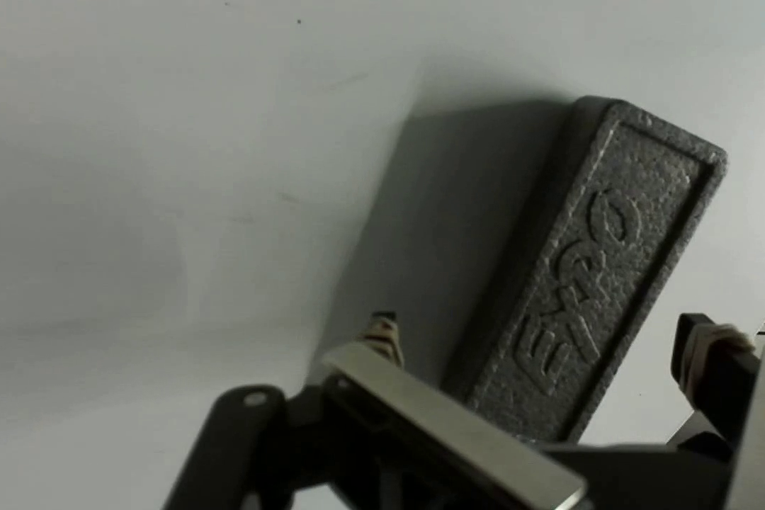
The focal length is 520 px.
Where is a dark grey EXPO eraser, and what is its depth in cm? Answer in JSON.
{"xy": [593, 283], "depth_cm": 17.3}
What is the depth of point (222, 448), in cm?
8.8
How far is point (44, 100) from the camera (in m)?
0.157
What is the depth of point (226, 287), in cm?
18.4
